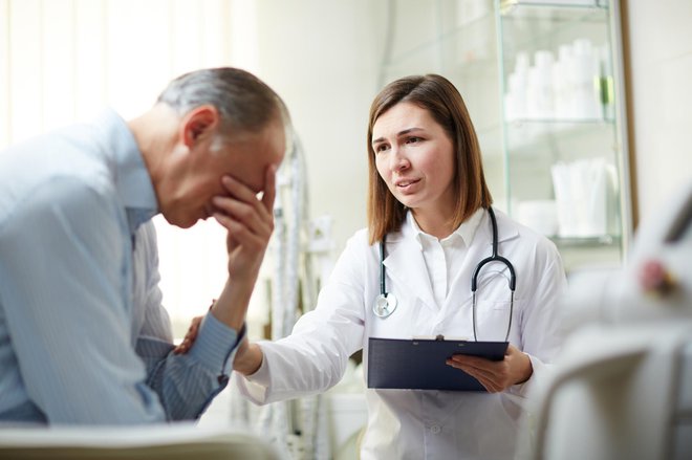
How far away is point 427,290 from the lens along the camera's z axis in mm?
1954

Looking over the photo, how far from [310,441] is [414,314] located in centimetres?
124

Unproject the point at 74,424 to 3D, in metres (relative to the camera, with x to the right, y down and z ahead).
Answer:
(-0.31, 0.23, 0.97)

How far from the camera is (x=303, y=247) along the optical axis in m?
3.21

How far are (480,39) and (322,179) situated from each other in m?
0.88

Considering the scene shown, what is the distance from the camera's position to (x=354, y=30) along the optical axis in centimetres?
369

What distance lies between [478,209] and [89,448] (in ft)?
4.71

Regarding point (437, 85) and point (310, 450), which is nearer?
point (437, 85)

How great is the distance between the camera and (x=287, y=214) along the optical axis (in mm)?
3240

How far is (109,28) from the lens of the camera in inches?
128

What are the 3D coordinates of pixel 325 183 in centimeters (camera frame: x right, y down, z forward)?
(-9, -20, 359)

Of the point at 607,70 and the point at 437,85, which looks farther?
the point at 607,70

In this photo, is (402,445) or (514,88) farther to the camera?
(514,88)

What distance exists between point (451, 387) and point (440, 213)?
0.44m

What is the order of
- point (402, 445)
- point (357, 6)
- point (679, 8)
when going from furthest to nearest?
point (357, 6) → point (679, 8) → point (402, 445)

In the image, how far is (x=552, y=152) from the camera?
10.2 feet

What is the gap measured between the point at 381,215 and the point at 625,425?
1.29 m

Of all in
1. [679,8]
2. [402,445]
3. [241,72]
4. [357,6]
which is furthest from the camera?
[357,6]

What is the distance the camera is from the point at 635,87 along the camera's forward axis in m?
3.08

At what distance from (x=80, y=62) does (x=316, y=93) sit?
97 centimetres

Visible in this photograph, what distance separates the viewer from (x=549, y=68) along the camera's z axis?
3.04 meters

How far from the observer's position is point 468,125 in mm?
2023

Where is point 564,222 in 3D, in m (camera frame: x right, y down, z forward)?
(0.79, -0.03, 3.04)
